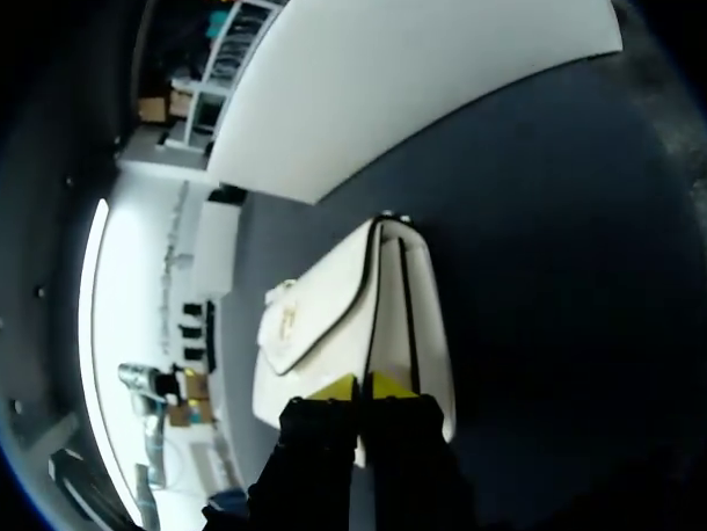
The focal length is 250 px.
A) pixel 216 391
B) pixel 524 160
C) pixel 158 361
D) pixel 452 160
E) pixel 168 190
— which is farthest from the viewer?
pixel 168 190

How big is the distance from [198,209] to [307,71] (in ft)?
11.96

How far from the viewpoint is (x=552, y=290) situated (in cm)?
9.4

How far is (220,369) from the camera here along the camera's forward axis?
95.0 centimetres

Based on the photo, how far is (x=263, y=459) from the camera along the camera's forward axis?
418 mm

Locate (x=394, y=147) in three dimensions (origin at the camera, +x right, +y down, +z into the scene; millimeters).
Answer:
(37, -109, 207)

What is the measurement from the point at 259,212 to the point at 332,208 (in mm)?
367

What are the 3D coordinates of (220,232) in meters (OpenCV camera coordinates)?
(-0.452, -0.117, 0.750)

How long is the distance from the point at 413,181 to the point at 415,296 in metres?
0.10

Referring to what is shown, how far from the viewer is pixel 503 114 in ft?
0.40

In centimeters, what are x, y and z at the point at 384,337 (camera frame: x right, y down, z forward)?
(1.6, 3.8, 12.5)

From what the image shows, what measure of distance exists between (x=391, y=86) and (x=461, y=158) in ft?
0.24

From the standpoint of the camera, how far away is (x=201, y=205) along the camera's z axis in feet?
9.81

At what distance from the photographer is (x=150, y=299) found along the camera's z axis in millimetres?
2247

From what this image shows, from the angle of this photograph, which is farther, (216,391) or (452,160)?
(216,391)

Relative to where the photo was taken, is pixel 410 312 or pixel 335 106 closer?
pixel 410 312

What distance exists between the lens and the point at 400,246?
0.15 meters

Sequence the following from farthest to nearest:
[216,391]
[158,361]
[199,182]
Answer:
1. [199,182]
2. [158,361]
3. [216,391]

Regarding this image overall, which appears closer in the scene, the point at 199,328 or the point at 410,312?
the point at 410,312

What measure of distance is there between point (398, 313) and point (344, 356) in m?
0.04

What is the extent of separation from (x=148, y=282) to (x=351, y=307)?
3.33 metres

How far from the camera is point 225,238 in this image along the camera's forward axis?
29.86 inches

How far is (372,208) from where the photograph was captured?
0.721 ft
